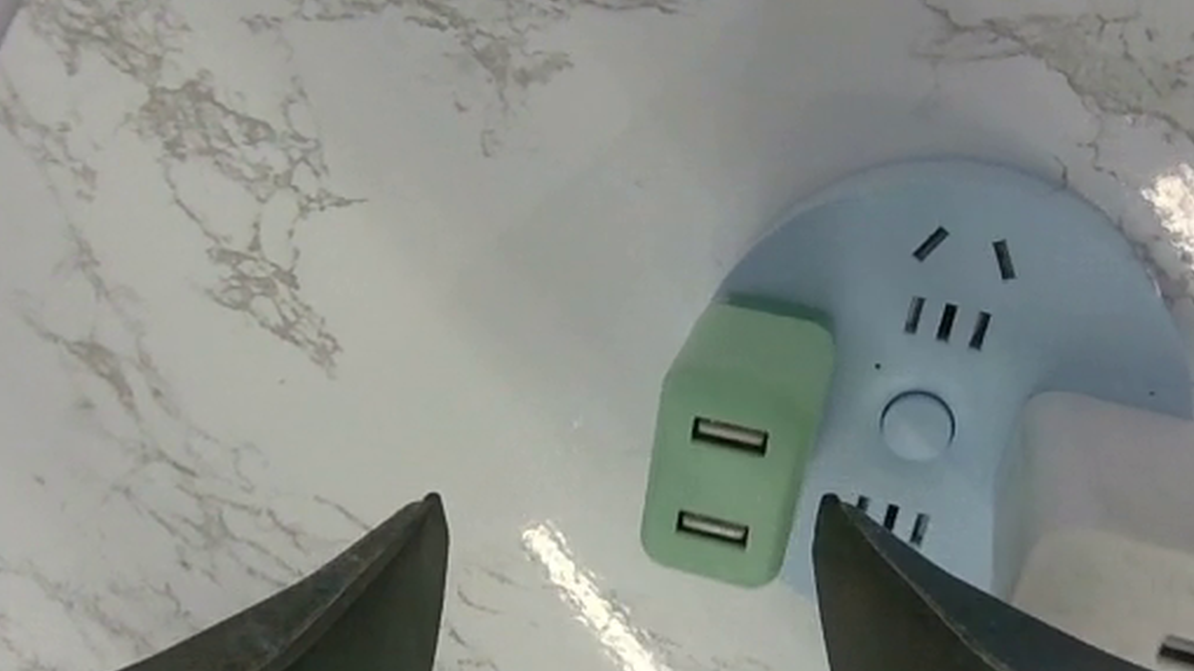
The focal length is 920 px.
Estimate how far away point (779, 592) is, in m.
0.248
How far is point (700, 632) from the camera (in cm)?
26.2
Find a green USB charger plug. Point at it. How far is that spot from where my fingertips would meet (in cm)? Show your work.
Where the fingertips would meet: pixel (629, 522), depth ≈ 14.9 cm
Green USB charger plug: pixel (751, 374), depth ≈ 15.5 cm
Ahead = object depth - fingertip depth = 15.5 - 14.9 = 0.6 cm
Right of the fingertips ≈ 2.1 cm
Down from the fingertips ≈ -2.4 cm
Total distance = sqrt(ahead^2 + right^2 + down^2) = sqrt(0.6^2 + 2.1^2 + (-2.4)^2) = 3.2 cm
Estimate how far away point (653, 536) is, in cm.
16.3
